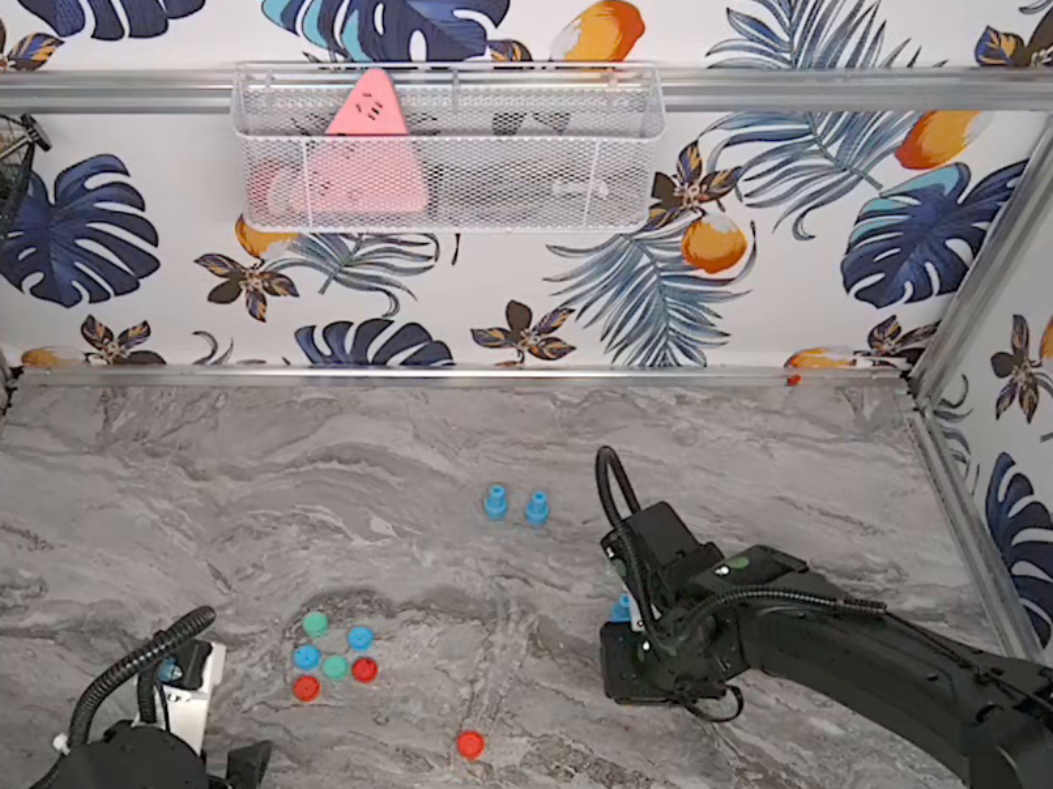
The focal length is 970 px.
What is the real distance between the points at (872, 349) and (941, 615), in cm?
40.2
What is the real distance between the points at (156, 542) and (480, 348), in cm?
48.0
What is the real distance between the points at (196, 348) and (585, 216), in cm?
56.1
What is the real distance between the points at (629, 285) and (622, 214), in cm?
25.1
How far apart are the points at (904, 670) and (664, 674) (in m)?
0.260
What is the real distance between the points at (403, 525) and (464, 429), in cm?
16.8
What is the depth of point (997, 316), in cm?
113.9
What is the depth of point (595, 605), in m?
1.035
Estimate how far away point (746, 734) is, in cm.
94.0
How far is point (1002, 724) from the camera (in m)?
0.477
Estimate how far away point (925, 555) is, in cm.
107.5
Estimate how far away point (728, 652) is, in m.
0.652
